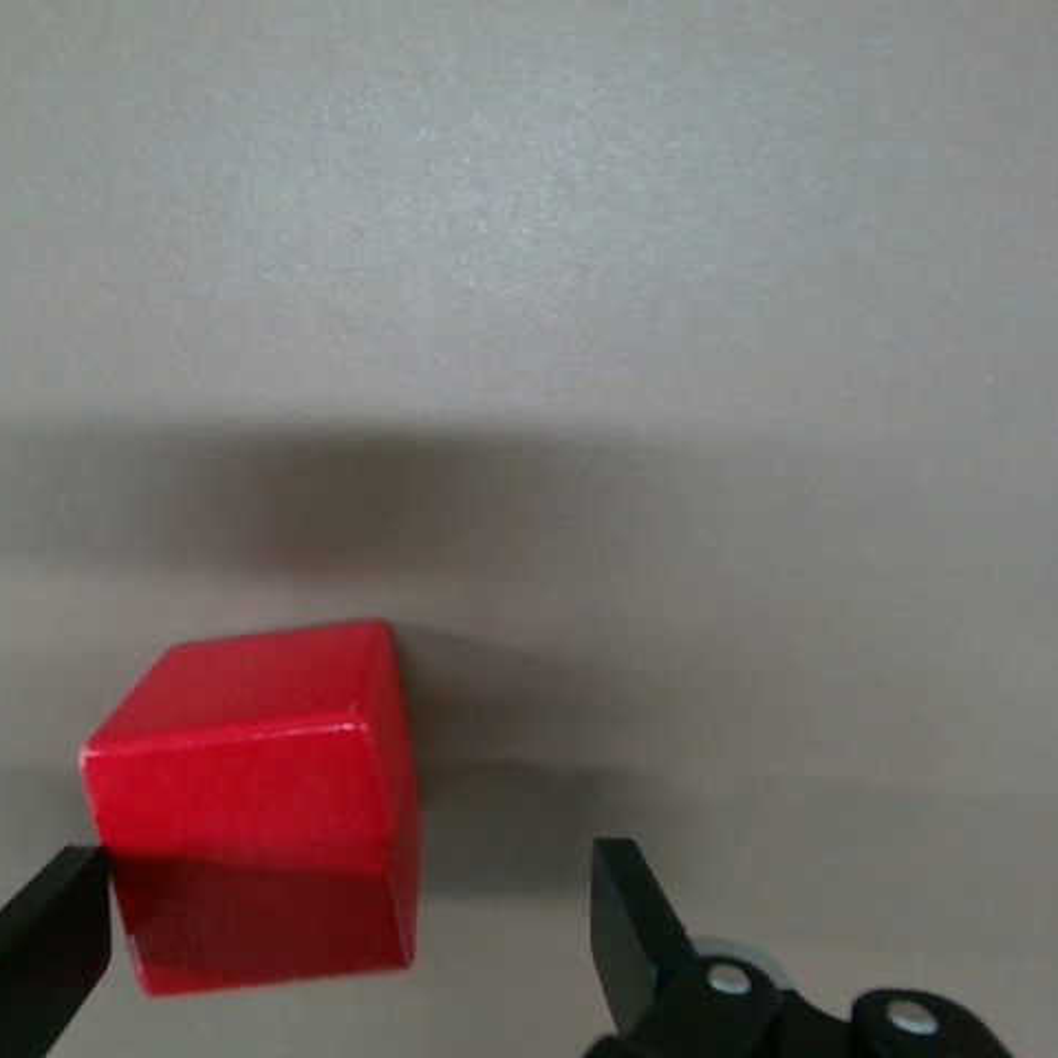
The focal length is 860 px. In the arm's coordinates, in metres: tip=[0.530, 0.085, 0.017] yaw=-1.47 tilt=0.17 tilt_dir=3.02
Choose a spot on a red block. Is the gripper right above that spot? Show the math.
Red block: at (256, 805)
Spot straight below the gripper: (352, 861)
Offset right in the picture ≈ -0.014 m
Offset up in the picture ≈ 0.023 m
Picture right, in the arm's axes = (cos(yaw), sin(yaw)) = (cos(-1.47), sin(-1.47)) = (0.101, -0.995)
Picture up, in the arm's axes = (-sin(yaw), cos(yaw)) = (0.995, 0.101)
Move = offset right × picture right + offset up × picture up = -0.014 × (0.101, -0.995) + 0.023 × (0.995, 0.101) = (0.021, 0.016) m
New position = tip + move = (0.530, 0.085) + (0.021, 0.016) = (0.551, 0.101) m
Length of the move = √(0.021² + 0.016²) = 0.026 m
Lined up (within 0.02 m)? 0.026 ≥ 0.02, so no
